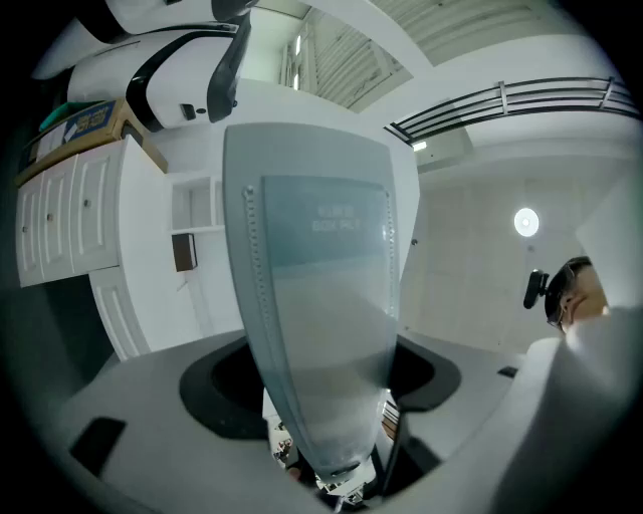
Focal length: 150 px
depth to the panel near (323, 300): 6.6 centimetres.
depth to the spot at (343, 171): 6.4 centimetres.
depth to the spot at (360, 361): 7.4 centimetres.
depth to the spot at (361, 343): 7.3 centimetres.
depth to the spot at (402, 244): 191.8 centimetres.
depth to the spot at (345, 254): 6.7 centimetres.
